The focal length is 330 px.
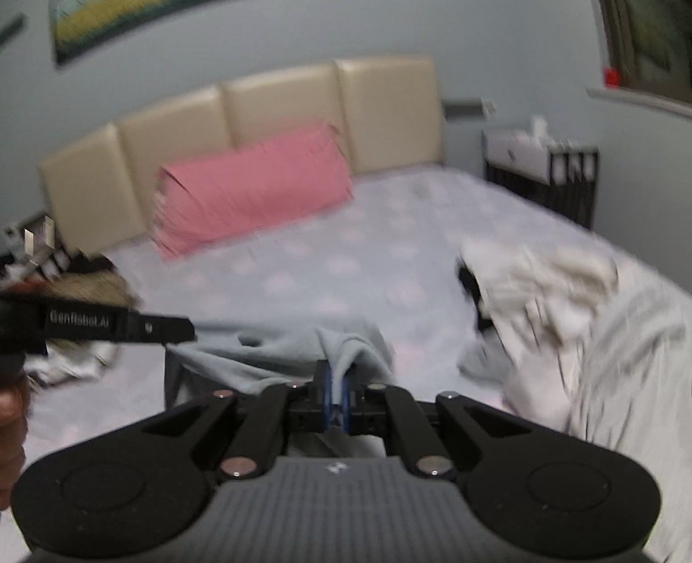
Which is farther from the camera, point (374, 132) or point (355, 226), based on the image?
point (374, 132)

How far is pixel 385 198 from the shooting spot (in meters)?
1.10

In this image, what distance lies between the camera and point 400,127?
1.29 m

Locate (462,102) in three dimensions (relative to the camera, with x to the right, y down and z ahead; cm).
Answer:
(56.3, -86.9, 137.8)

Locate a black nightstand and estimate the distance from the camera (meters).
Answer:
[543,177], 1.159 meters

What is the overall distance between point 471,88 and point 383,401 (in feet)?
5.60

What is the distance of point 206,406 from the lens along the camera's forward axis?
76 mm

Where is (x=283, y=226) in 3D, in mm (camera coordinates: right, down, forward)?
(-196, -172, 1022)

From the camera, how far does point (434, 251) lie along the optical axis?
2.376 ft

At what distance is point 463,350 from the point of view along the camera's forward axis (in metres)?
0.45

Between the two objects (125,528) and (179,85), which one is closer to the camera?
(125,528)

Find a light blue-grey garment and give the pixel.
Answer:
(271, 360)

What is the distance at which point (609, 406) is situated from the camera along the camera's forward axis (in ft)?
0.77

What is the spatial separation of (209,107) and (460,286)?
3.673ft

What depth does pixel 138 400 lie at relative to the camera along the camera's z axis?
17.93 inches

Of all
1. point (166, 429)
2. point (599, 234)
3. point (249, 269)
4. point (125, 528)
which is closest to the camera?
point (125, 528)

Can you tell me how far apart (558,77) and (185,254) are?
6.062 ft

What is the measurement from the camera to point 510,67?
132.2 cm

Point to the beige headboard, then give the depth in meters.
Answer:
(253, 124), 1.151 meters

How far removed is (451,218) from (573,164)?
2.651 ft
